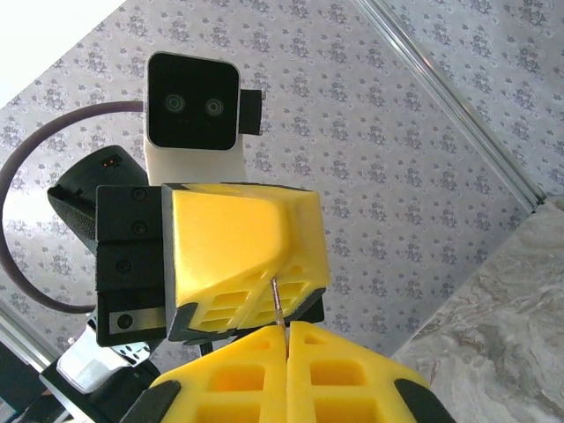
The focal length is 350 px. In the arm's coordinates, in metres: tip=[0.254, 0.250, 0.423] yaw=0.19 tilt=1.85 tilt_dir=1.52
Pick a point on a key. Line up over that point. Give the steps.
Key: pixel (277, 304)
Where the gripper would land: (287, 342)
Offset right in the picture ≈ 0.003 m
Offset up in the picture ≈ 0.006 m
Picture right, in the arm's axes = (cos(yaw), sin(yaw)) = (cos(0.19), sin(0.19)) = (0.982, 0.189)
Picture up, in the arm's axes = (-sin(yaw), cos(yaw)) = (-0.189, 0.982)
Move = offset right × picture right + offset up × picture up = 0.003 × (0.982, 0.189) + 0.006 × (-0.189, 0.982) = (0.002, 0.006) m
New position = tip + move = (0.254, 0.250) + (0.002, 0.006) = (0.256, 0.256) m
Distance to move = √(0.002² + 0.006²) = 0.006 m
Lined up before moving (within 0.02 m)? 0.006 < 0.02, so yes
